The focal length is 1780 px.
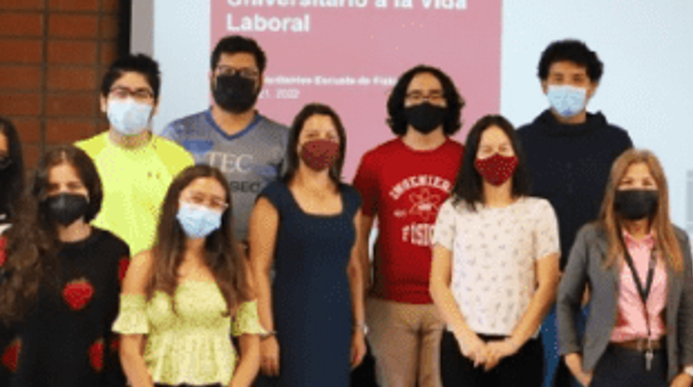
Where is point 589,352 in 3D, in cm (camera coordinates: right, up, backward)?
(61, -40, -446)

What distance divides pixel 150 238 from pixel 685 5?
2.99 metres

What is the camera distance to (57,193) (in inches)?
167

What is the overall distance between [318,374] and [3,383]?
2.67 feet

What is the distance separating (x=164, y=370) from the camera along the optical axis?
4.29 m

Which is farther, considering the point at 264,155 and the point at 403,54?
the point at 403,54

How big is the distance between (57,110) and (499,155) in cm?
300

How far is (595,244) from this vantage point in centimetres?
448

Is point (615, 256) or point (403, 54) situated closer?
point (615, 256)

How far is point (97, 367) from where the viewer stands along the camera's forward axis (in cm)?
425

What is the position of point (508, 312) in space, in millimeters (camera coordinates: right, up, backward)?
(415, -305, -4554)

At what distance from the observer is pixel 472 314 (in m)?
4.57

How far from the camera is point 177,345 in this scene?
429cm

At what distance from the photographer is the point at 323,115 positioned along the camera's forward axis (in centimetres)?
465

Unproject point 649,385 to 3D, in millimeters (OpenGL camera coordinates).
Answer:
(760, -484, -4430)

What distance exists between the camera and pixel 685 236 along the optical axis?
4.62 meters

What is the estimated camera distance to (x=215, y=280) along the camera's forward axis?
14.2ft

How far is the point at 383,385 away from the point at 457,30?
2384mm

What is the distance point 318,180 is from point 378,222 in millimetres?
295

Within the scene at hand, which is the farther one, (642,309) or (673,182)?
(673,182)

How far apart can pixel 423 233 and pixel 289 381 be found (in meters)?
0.54
